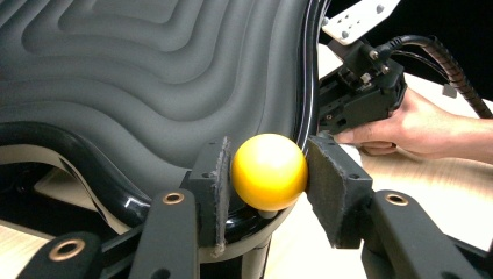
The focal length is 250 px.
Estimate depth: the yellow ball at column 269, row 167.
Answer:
~3.5 inches
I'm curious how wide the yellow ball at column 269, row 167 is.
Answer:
~1.1 inches
